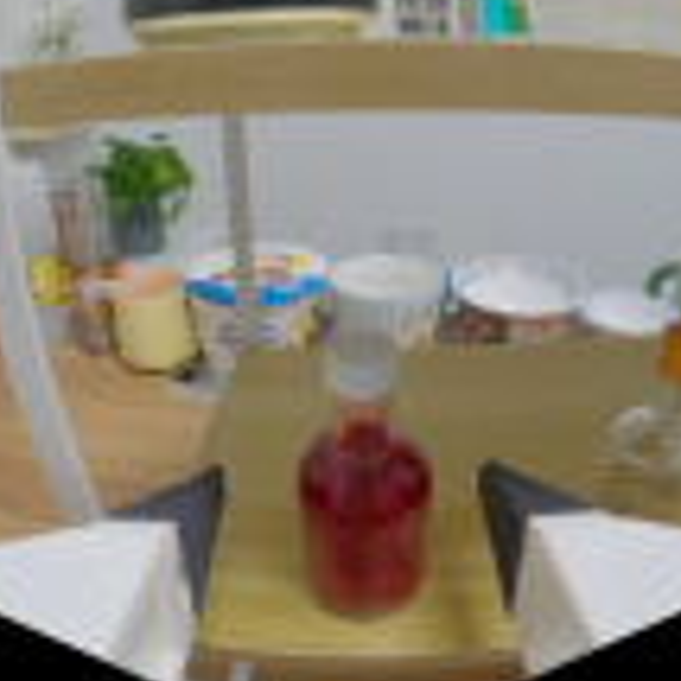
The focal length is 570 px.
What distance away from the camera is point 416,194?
75.08 inches

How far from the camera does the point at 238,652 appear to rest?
16.0 centimetres

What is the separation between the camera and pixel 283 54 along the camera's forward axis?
0.07m

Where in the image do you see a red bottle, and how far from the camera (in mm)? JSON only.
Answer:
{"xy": [365, 518], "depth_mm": 137}

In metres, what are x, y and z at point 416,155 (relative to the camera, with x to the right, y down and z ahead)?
(0.268, -0.631, 1.836)

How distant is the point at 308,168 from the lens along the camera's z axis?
187.8cm

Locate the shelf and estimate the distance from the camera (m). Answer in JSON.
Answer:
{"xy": [486, 85], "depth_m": 0.074}

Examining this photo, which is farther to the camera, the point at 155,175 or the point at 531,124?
the point at 531,124

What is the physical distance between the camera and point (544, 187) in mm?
1870

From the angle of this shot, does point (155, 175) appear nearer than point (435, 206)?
Yes

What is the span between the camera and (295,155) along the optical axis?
1858 millimetres

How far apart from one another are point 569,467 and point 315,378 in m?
0.14

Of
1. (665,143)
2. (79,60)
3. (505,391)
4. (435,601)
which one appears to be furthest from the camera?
(665,143)

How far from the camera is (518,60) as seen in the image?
7.1cm

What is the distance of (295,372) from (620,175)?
1955 millimetres

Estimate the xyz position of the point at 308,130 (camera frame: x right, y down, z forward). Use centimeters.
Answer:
(-11.1, -71.6, 181.1)

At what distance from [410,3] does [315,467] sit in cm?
182.7

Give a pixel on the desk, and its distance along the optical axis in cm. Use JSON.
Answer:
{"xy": [276, 448], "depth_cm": 24.9}

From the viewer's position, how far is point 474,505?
214 millimetres

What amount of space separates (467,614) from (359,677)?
169mm
